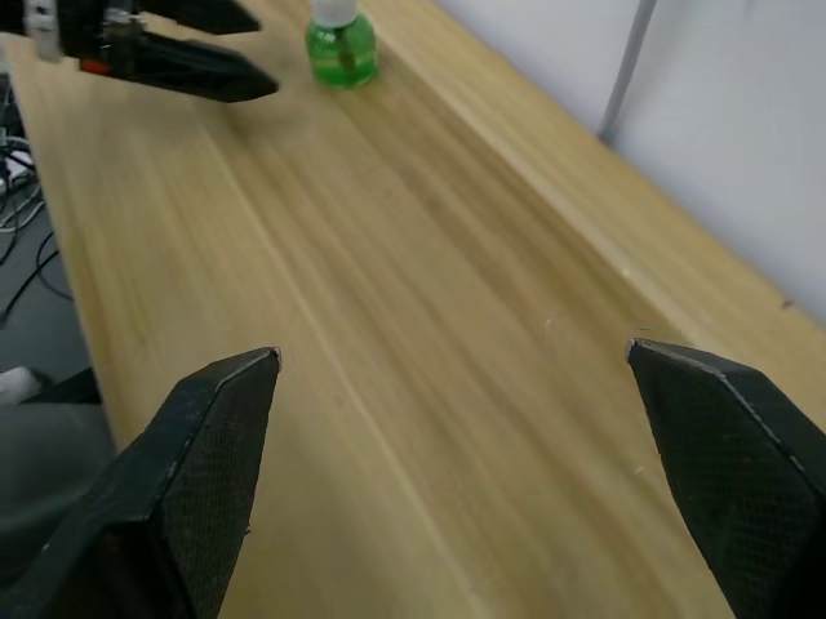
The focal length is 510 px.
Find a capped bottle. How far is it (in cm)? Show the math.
Location: (341, 45)
Endpoints: (306, 44), (376, 44)
Span in pixels = 376 - 306 = 70 px
Actual span ≈ 4.7 cm
Distance = focal length × actual span / span in pixels = 510 × 4.7 / 70 = 34.2 cm
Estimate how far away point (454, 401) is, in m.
0.220
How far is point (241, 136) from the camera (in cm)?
32.1
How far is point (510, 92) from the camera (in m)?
0.333
